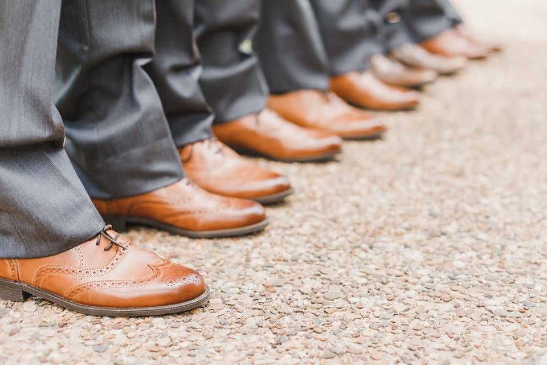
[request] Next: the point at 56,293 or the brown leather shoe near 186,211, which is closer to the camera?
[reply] The point at 56,293.
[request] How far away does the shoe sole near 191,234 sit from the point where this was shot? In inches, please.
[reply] 55.9 in.
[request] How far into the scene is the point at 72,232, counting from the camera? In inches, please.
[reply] 47.6 in.
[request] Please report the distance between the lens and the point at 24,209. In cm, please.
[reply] 118.4 cm.
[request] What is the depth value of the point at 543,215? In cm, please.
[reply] 152.5 cm.
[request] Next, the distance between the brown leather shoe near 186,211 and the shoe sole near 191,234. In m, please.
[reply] 0.036 m.
